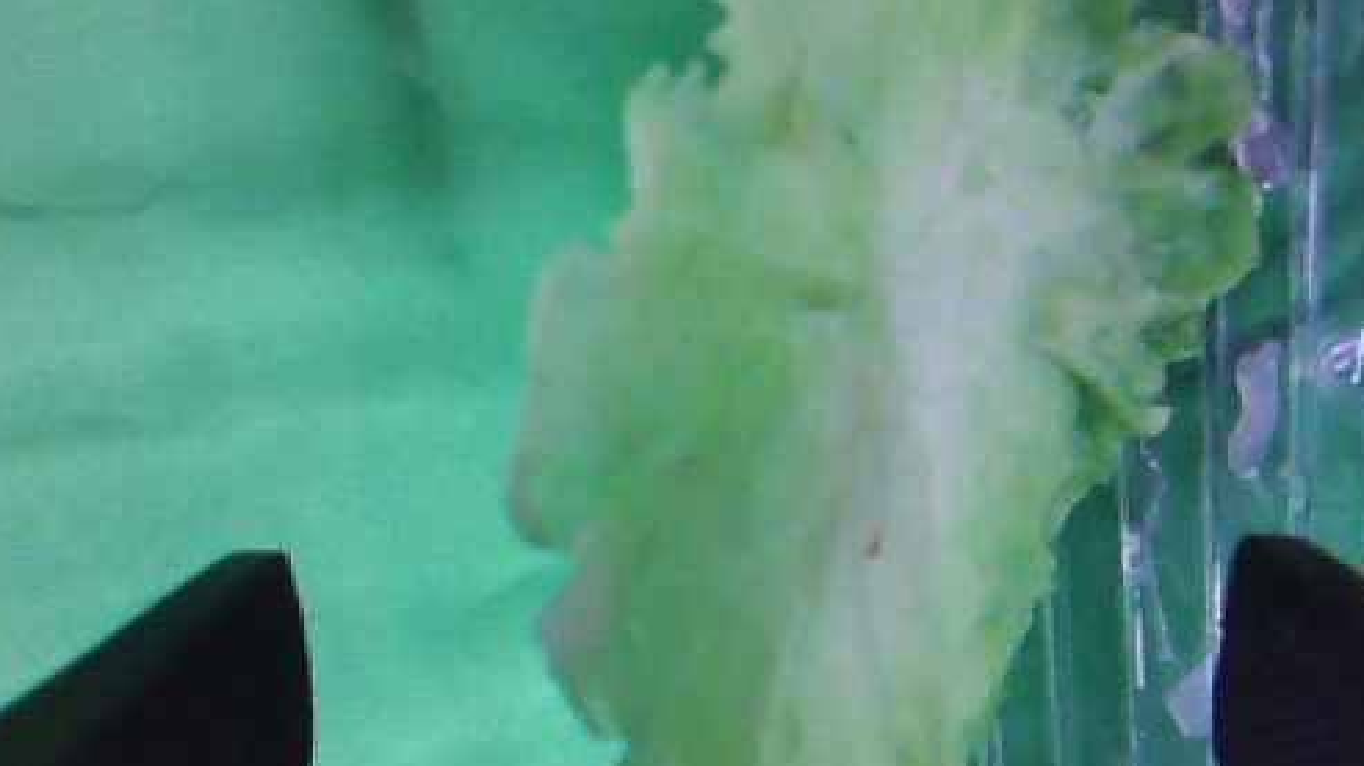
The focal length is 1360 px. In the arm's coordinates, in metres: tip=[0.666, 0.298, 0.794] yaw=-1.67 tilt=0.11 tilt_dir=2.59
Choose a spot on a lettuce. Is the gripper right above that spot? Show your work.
Lettuce: at (1036, 156)
Spot straight below the gripper: (757, 641)
Gap right in the picture ≈ 0.031 m
Gap up in the picture ≈ 0.025 m
Picture right, in the arm's axes = (cos(yaw), sin(yaw)) = (cos(-1.67), sin(-1.67)) = (-0.099, -0.995)
Picture up, in the arm's axes = (-sin(yaw), cos(yaw)) = (0.995, -0.099)
Move = gap right × picture right + gap up × picture up = 0.031 × (-0.099, -0.995) + 0.025 × (0.995, -0.099) = (0.022, -0.033) m
Target = tip + move = (0.666, 0.298) + (0.022, -0.033) = (0.688, 0.265) m
Length of the move = √(0.022² + (-0.033)²) = 0.040 m
Lined up (within 0.02 m)? 0.040 ≥ 0.02, so no
